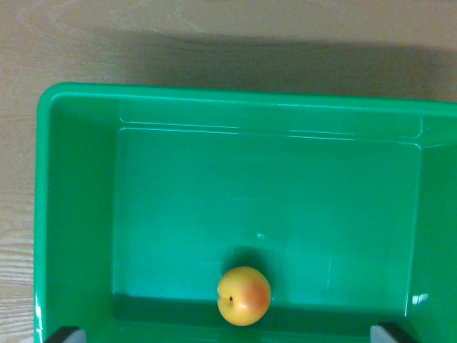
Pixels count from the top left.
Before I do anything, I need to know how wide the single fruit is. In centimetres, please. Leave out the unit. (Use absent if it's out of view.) 5.7
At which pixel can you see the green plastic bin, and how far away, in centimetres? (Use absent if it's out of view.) <75, 214>, 42.9 cm
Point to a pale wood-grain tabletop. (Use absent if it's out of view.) <214, 36>
